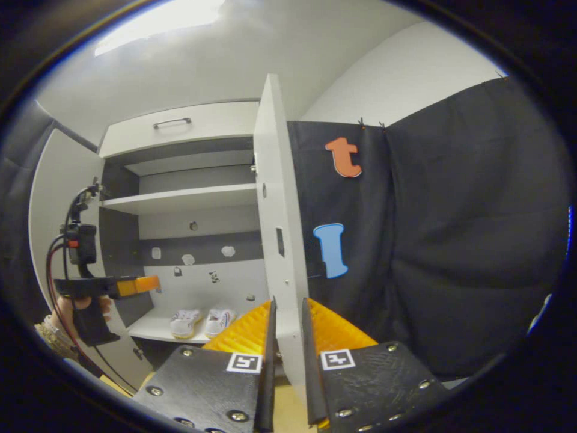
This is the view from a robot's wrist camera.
estimated depth of the surface at [399, 151]	35.9 inches
deeper of the surface at [356, 138] and the surface at [169, 303]	the surface at [356, 138]
z offset the surface at [317, 221] from the surface at [133, 157]	20.7 inches
the surface at [364, 198] distance from lens	37.6 inches
the surface at [431, 214] depth	28.3 inches
